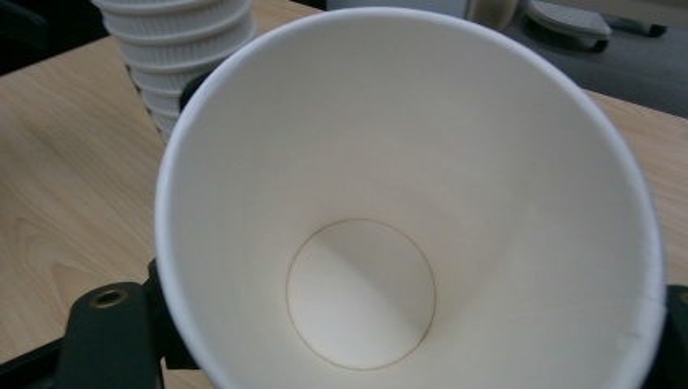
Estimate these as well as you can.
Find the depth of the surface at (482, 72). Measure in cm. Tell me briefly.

In this image, the depth of the surface at (482, 72) is roughly 7.4 cm.

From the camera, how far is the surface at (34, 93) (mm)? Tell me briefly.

The camera is separated from the surface at (34, 93) by 417 mm.

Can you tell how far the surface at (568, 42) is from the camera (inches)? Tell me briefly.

The surface at (568, 42) has a depth from the camera of 65.8 in.

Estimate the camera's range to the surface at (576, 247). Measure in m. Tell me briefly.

The distance between the lens and the surface at (576, 247) is 0.067 m.

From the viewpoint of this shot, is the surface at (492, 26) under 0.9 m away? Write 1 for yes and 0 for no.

0

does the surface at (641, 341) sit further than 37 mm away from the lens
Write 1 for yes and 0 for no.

1

